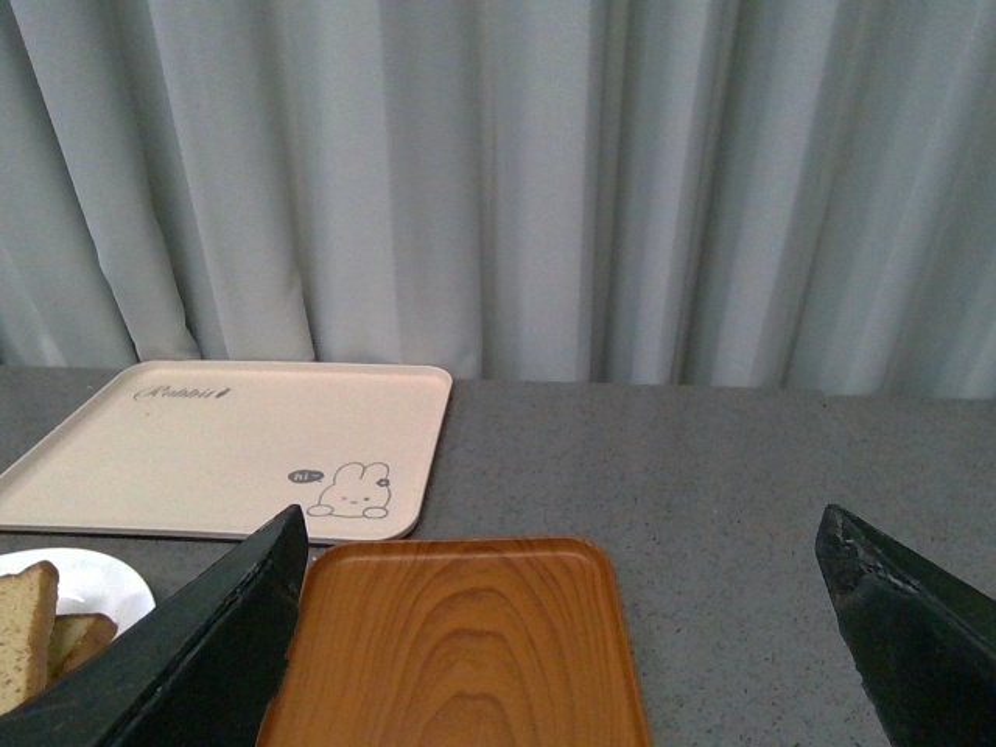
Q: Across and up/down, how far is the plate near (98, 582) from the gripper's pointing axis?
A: 28.1 cm left and 25.9 cm down
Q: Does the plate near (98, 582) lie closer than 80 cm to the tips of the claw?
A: yes
